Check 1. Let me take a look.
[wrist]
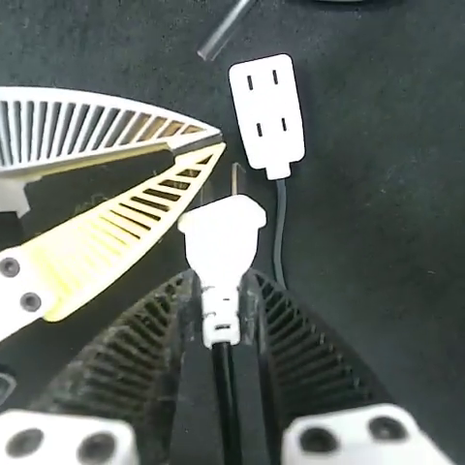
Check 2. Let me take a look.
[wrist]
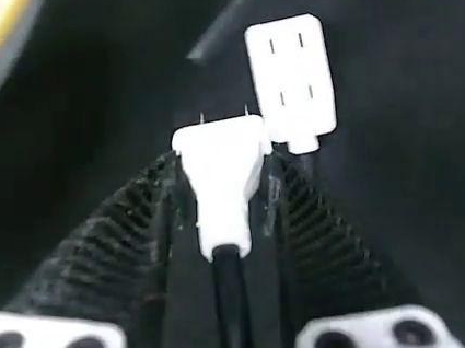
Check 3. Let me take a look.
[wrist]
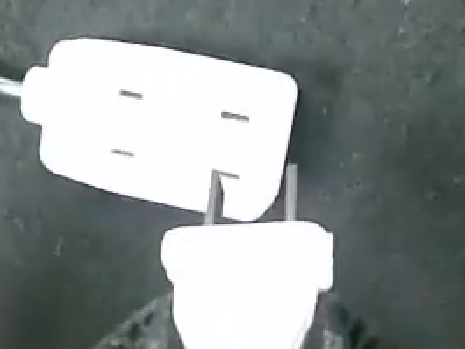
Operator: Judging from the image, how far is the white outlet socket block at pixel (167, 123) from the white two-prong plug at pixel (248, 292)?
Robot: about 2.3 in
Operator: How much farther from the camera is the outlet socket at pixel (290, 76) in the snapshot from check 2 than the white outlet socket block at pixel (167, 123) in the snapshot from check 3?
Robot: 1.7 in
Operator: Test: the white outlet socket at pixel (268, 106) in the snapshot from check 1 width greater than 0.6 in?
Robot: yes
